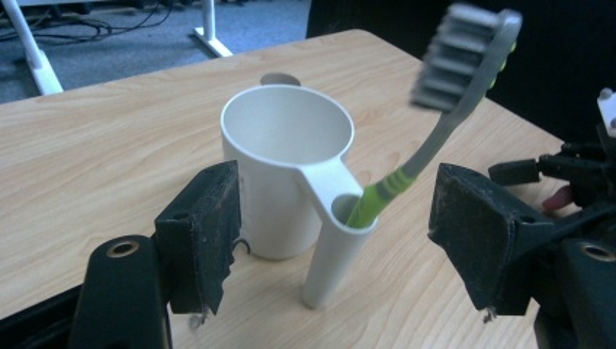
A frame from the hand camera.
What distance separates the white cup at column 279, row 166 from pixel column 352, row 154? Roughly is fine. Answer: 176 millimeters
Which one is less deep in the scene, the white cup at column 279, row 166 or pixel column 185, row 44? Answer: The white cup at column 279, row 166
What's the camera depth reading for pixel column 352, row 154? Roughly is fine. Answer: 319 millimeters
please estimate depth for pixel column 284, row 111
Roughly is fine. Answer: 208 millimeters
Give me the range from the camera to pixel column 138, row 125. Roughly is fine. Answer: 297 millimeters
From where this photo was taken, how far away is pixel column 118, row 146? Roughly is fine. Answer: 276 millimeters
What is the depth value of pixel column 321, row 313? Roughly is fine. Answer: 204 millimeters
Kindly provide the distance between pixel column 321, row 313 and pixel column 22, row 277. Roughly is fine. Answer: 185 millimeters
